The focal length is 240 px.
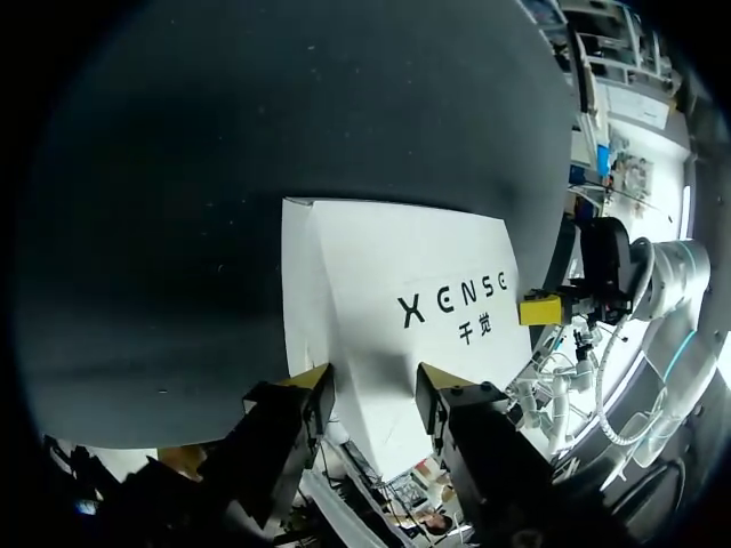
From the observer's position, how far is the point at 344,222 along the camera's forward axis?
0.12 meters

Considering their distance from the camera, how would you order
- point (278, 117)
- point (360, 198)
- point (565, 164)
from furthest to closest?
point (565, 164) → point (360, 198) → point (278, 117)

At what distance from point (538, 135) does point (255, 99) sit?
41.8cm

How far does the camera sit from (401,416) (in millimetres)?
118

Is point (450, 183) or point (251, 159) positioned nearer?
point (251, 159)

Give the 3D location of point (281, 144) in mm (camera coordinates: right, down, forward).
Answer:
(-55, -80, 115)

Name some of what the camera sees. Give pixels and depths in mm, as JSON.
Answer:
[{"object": "black desk", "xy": [229, 138], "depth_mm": 96}, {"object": "white cardboard box", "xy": [400, 263], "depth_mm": 129}]

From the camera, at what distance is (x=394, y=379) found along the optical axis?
0.12m

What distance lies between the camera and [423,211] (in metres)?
0.14

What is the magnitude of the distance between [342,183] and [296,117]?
0.06m

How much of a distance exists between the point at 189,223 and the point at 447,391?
0.15 m

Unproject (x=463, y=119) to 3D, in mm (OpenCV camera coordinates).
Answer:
(84, -158, 183)

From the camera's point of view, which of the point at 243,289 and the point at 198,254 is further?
the point at 243,289

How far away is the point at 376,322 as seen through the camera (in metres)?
0.12

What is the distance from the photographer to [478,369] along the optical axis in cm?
15.8

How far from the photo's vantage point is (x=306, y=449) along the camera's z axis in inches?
2.61

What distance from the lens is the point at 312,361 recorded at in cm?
13.7

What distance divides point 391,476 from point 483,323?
125 mm
